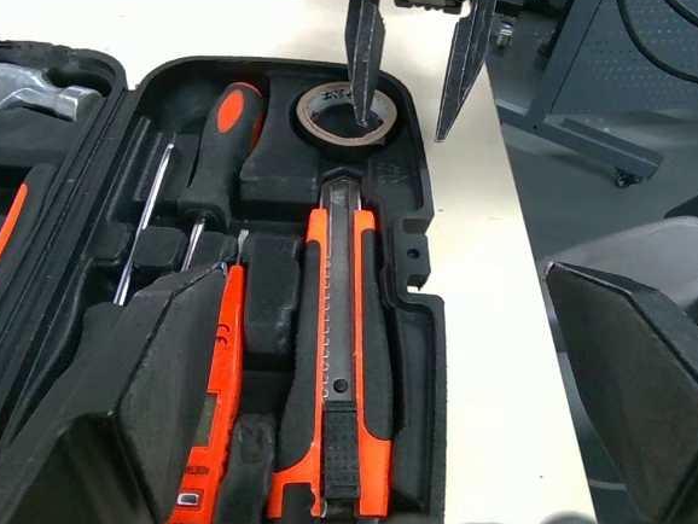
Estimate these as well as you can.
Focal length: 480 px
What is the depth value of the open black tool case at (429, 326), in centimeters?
Approximately 17.6 cm.
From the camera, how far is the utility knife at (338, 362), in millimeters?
Approximately 168 mm.
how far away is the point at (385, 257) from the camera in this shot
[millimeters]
Approximately 193 mm.
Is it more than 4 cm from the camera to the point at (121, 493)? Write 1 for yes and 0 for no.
1
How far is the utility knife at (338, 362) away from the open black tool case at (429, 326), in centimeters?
Approximately 3.6 cm.
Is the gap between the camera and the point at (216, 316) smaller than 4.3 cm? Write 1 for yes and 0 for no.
0
